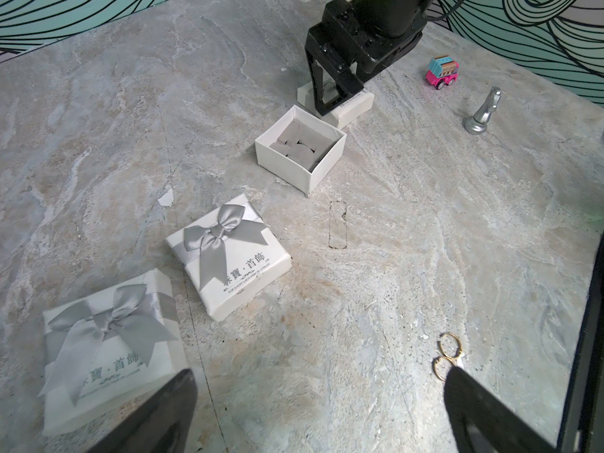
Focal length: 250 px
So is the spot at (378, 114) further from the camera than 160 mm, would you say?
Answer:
yes
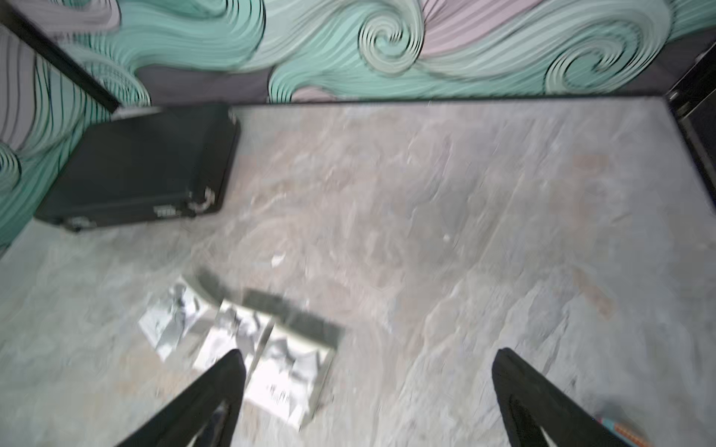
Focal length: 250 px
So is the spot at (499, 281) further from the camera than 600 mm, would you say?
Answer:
no
